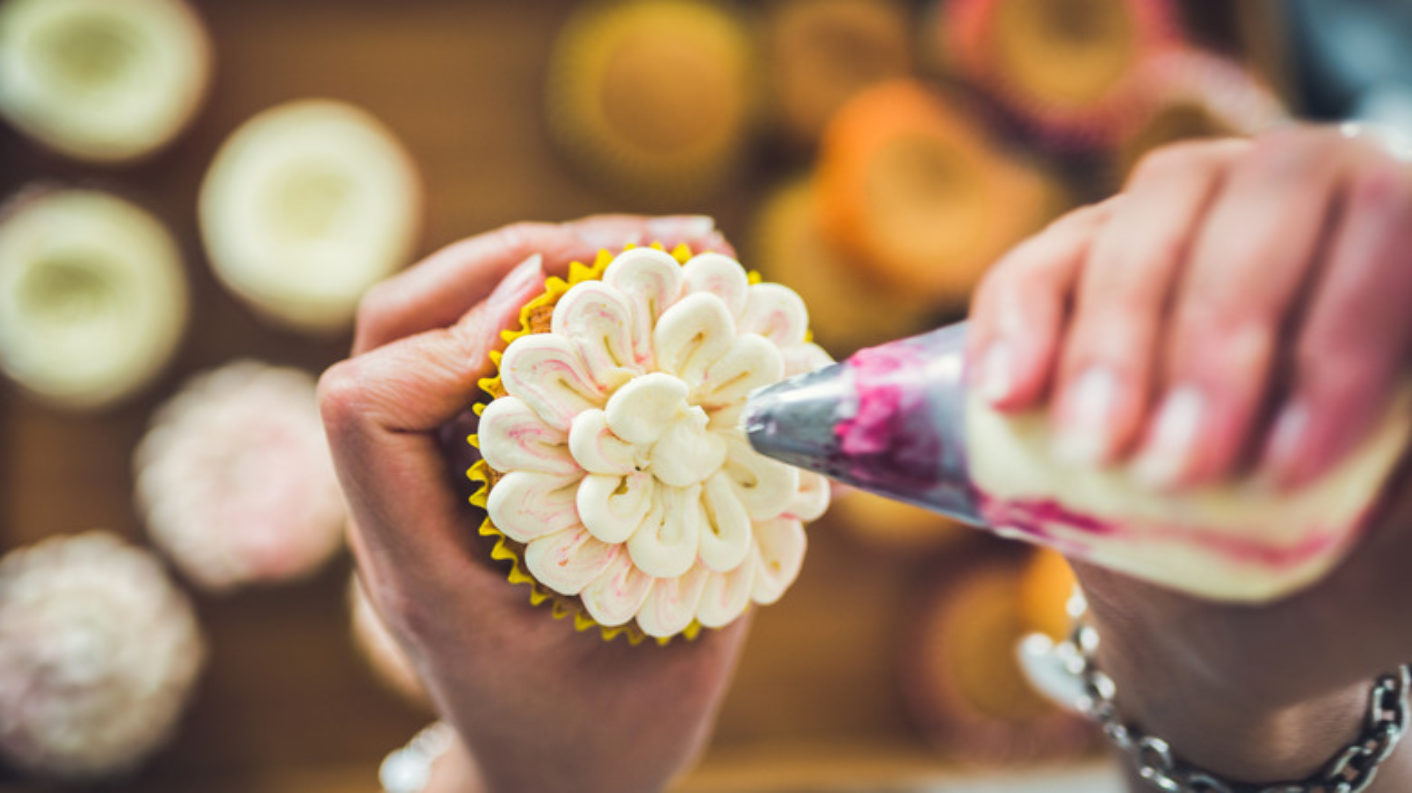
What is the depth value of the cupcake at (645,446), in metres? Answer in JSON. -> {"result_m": 0.234}
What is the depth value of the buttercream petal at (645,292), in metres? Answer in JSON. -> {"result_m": 0.236}
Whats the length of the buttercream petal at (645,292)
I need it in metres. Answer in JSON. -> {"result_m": 0.021}
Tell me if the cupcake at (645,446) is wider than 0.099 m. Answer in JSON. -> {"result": false}
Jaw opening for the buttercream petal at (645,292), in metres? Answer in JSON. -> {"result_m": 0.013}
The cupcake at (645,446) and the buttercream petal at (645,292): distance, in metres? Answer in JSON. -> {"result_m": 0.028}
